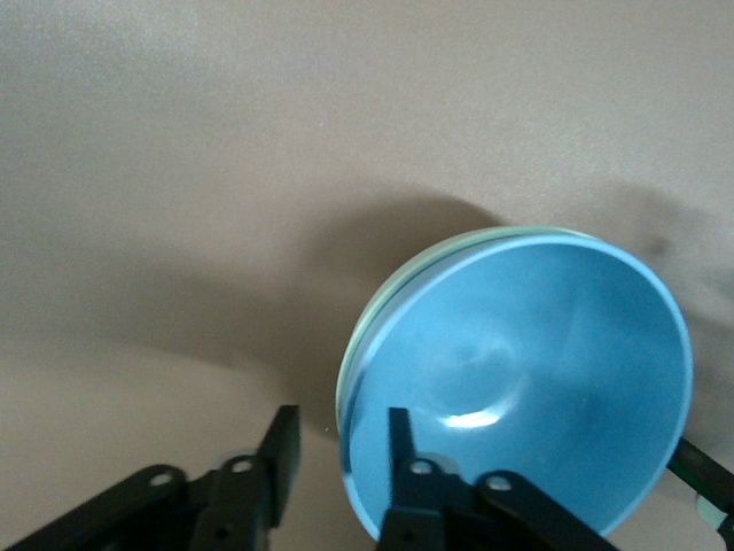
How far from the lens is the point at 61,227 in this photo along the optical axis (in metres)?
0.19

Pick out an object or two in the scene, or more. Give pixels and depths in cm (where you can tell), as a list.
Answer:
- blue bowl (528, 367): 19.7 cm
- green bowl (487, 235)

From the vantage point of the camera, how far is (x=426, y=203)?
0.648 feet

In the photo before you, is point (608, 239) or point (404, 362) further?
point (608, 239)

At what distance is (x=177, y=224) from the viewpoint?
19.1 cm

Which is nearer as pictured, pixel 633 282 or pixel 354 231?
pixel 633 282

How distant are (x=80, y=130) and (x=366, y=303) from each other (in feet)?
0.45

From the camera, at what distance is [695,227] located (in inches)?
8.33

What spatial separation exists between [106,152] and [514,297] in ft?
0.58

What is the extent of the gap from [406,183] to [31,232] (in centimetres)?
16.1

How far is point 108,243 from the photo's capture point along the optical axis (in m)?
0.19

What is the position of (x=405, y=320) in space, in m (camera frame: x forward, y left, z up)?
(0.181, -0.014, -0.016)

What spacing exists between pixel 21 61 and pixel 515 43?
0.634 ft

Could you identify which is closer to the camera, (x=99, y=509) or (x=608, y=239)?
(x=99, y=509)

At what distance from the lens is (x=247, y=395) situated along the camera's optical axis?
0.716 feet

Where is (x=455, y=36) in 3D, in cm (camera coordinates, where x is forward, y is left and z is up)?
(17.8, -3.4, 9.9)

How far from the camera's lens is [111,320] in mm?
201

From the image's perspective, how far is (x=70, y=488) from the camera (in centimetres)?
22.5
